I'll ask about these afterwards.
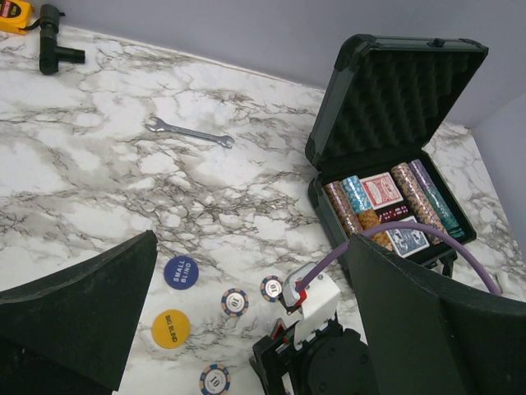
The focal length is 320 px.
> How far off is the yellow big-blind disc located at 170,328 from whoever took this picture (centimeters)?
41.6 cm.
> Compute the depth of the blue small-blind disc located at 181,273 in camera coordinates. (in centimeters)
45.0 cm.
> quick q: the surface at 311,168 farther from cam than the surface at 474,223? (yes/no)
No.
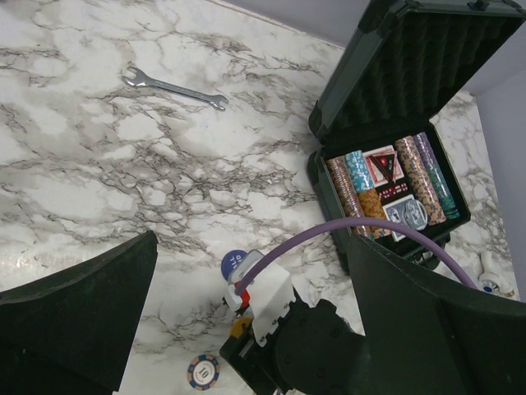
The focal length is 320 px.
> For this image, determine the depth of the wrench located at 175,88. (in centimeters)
46.8 cm.
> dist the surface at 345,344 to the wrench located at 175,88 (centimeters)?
40.7 cm.
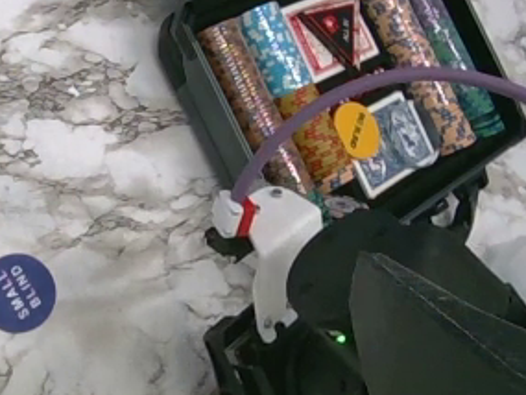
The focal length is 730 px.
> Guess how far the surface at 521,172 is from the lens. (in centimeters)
76.7 cm.
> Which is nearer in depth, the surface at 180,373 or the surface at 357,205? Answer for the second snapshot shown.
The surface at 180,373.
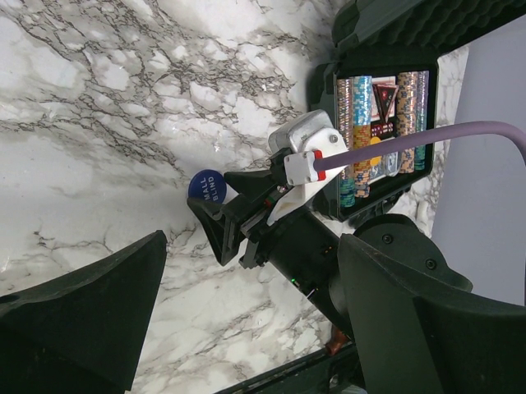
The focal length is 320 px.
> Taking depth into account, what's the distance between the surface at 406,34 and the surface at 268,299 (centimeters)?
41.3 cm.
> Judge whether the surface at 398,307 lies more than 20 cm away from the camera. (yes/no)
No.
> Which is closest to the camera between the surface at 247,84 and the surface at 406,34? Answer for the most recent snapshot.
The surface at 247,84.
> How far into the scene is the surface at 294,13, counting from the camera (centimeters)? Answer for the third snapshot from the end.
58.0 cm.
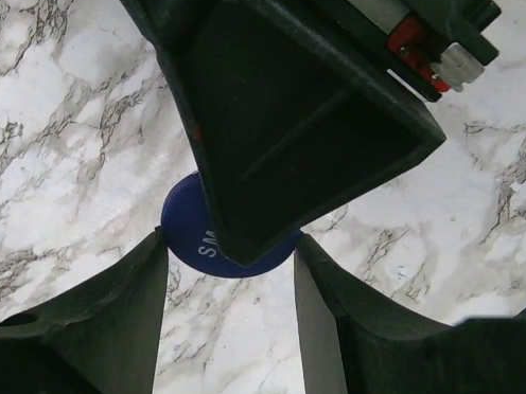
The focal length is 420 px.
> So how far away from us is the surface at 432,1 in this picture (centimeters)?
7.3 cm.
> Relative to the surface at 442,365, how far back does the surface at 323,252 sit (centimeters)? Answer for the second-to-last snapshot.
18.6 cm.
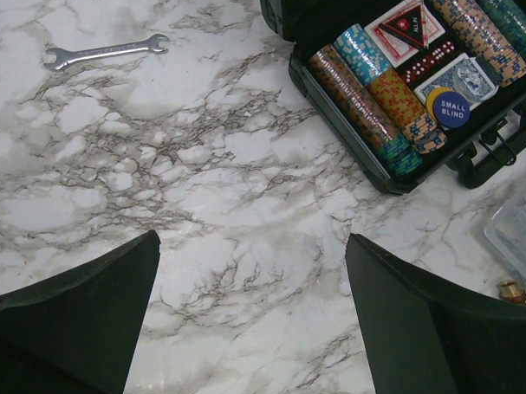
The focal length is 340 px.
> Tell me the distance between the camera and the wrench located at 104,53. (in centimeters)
42.3 cm.
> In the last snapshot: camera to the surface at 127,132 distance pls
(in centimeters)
41.3 cm.
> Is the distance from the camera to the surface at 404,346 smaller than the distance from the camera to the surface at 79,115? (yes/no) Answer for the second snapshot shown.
Yes.
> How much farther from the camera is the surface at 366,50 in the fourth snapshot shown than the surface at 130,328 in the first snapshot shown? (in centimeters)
29.1 cm.
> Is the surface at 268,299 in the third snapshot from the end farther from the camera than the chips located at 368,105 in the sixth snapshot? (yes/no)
Yes.
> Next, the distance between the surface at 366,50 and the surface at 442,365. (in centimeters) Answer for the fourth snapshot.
42.7 cm.
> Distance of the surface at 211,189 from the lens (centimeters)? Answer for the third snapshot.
53.1 cm.
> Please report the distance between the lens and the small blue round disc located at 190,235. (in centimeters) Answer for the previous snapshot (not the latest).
14.0 cm.
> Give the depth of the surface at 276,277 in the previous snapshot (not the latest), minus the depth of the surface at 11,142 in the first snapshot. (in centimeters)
-14.7 cm.
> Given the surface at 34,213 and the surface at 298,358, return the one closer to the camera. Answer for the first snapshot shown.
The surface at 298,358.
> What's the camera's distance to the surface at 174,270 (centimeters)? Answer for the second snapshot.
40.8 cm.
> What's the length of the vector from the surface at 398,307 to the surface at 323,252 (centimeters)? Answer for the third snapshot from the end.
16.6 cm.
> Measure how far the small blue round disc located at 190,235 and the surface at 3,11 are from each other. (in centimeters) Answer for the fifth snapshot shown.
22.0 cm.
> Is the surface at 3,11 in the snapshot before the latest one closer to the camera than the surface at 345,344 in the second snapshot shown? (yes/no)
No.
